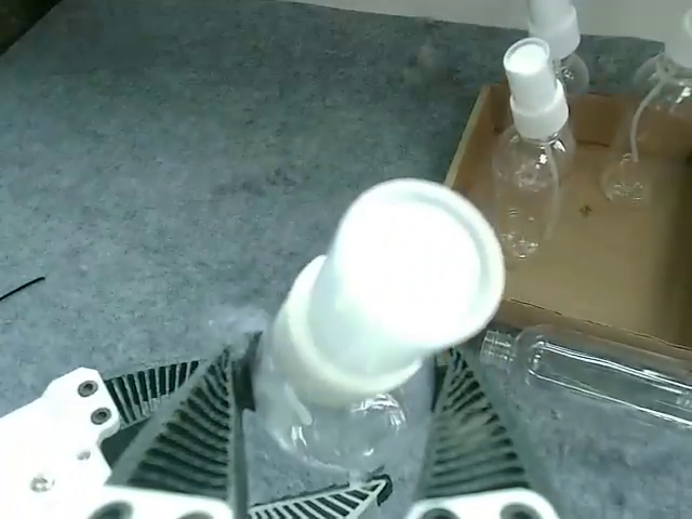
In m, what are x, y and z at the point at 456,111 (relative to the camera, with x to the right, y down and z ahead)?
(0.077, -0.115, 0.378)

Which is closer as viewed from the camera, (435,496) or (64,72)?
(435,496)

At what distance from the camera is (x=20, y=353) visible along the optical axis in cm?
35.1

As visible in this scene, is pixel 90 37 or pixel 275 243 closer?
pixel 275 243

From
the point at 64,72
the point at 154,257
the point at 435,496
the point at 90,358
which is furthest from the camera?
the point at 64,72

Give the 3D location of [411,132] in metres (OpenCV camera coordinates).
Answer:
(0.042, -0.099, 0.378)

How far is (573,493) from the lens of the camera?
0.241 metres

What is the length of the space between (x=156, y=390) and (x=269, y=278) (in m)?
0.196

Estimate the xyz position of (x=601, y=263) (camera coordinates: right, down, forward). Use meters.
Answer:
(0.147, 0.002, 0.296)

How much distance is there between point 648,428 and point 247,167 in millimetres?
321

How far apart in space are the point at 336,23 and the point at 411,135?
165 mm

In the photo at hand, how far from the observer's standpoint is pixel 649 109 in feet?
0.908

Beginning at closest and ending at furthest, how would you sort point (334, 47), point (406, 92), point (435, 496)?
point (435, 496) → point (406, 92) → point (334, 47)

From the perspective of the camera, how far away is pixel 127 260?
0.372 metres

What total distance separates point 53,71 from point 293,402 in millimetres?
570

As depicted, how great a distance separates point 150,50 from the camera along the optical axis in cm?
50.2

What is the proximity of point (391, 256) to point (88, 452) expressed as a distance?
109 millimetres

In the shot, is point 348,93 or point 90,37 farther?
point 90,37

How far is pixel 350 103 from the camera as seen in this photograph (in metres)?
0.406

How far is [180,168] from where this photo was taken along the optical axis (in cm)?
40.9

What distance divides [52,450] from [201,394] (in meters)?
0.057

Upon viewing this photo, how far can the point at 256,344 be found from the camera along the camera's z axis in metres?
0.114

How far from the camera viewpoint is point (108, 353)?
0.335 metres
